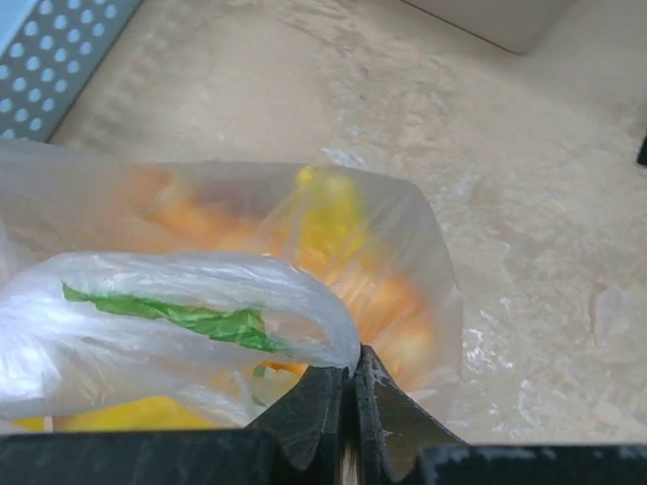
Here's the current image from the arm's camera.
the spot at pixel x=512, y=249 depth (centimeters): 34
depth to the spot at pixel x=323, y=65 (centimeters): 37
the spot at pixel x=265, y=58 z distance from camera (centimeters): 38
